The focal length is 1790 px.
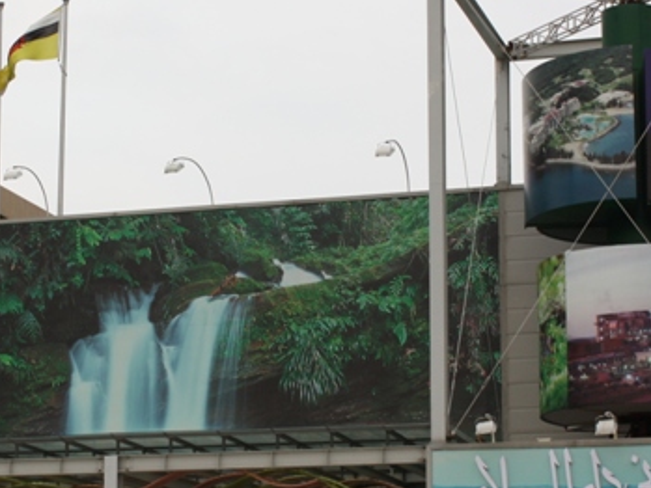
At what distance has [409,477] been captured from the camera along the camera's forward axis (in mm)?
31948

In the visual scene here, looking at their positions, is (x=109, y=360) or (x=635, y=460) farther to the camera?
(x=109, y=360)

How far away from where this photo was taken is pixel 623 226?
107 ft

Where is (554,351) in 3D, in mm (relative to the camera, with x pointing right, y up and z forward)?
(4055, -1900, 31847)

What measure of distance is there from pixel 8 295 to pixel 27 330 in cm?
93

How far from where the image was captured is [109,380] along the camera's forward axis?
37.2 m

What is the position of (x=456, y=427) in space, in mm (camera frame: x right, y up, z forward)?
(2288, -3222, 31459)

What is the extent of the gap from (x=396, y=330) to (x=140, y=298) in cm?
557

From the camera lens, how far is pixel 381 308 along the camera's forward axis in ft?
118

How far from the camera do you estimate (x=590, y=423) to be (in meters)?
32.6

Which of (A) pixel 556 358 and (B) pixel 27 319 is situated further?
(B) pixel 27 319

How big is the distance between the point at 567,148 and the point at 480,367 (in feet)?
15.9

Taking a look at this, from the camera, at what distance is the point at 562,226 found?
33.3m

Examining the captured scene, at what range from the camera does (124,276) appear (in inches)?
1485

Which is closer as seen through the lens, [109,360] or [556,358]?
[556,358]

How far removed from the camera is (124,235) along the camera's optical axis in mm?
37892

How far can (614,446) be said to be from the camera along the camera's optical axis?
28.1 meters

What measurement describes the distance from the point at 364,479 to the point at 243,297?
7.07 metres

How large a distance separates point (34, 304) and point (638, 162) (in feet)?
44.7

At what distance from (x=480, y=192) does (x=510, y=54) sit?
9.68ft

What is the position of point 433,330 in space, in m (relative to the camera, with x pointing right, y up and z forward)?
(1.78, -1.43, 29.62)
